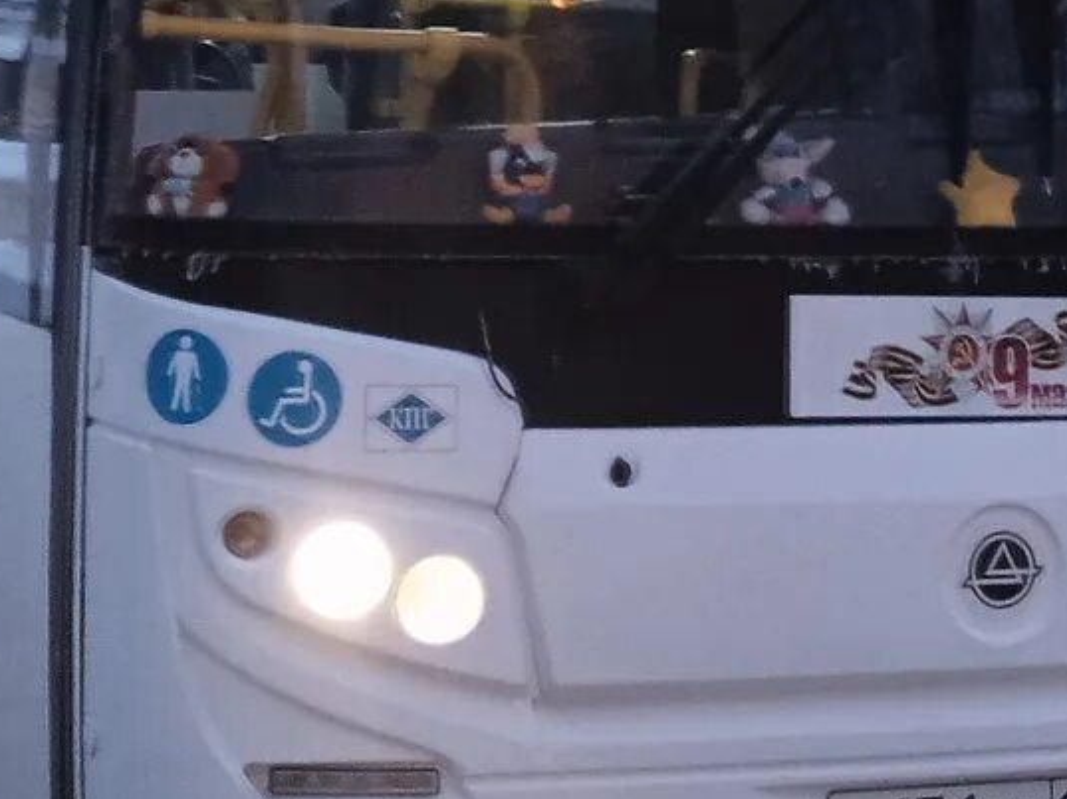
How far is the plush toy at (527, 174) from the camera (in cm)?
450.8
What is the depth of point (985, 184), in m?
4.660
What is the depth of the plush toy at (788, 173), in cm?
457.0
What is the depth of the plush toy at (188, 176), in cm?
448.4
